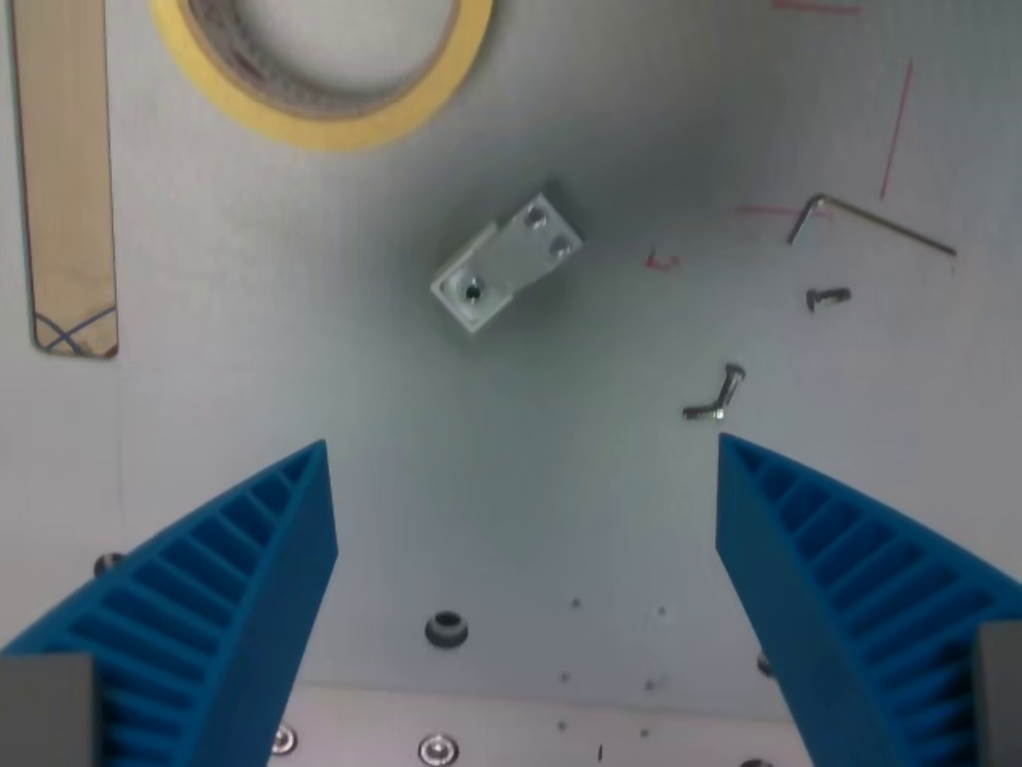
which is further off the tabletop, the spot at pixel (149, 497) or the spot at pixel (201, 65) the spot at pixel (201, 65)
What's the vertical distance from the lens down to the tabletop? 34.3cm
